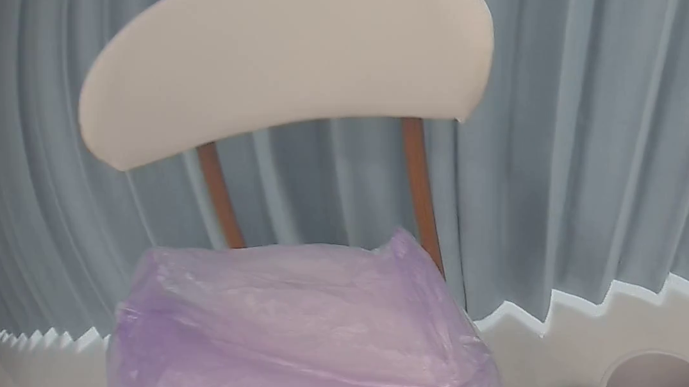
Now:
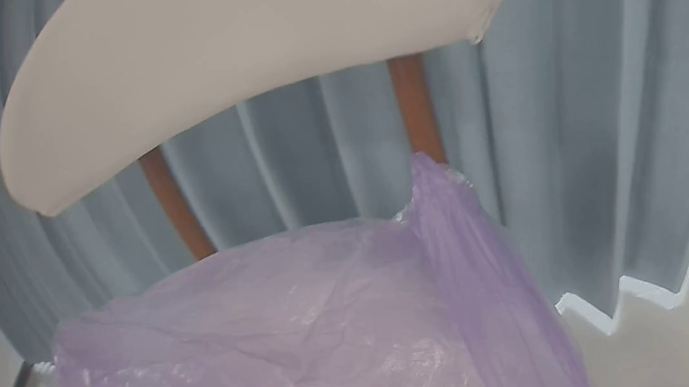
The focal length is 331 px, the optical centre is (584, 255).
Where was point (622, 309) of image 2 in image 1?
[552, 316]
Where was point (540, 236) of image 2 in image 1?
[486, 248]
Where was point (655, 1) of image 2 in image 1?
[588, 74]
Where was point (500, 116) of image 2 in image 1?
[464, 153]
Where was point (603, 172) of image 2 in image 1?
[538, 200]
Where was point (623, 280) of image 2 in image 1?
[554, 293]
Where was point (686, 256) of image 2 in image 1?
[607, 275]
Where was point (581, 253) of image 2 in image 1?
[520, 268]
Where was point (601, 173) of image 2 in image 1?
[537, 201]
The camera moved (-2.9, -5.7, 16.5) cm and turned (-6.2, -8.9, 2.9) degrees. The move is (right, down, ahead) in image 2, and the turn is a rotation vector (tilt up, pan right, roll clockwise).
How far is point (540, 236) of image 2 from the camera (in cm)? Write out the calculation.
Same point in image 1: (486, 248)
Lens distortion: small
Without the rotation = (486, 248) rotated by (6.2, 8.9, -2.9) degrees = (538, 216)
Parallax in y = 216 - 236 = -20 px
Pixels from centre = 216 - 255 = -39 px
Depth = (focal length * move down - pixels from centre * move ahead) / parallax = (331 * (-5.7) - (-39) * 16.5) / (-20) = (-1886.7 - (-643.5)) / (-20) = -1243.2 / (-20) = 62.2 cm
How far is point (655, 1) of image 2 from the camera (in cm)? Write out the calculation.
Same point in image 1: (588, 74)
Lens distortion: too large to triangulate
Estimated depth: about 46.0 cm
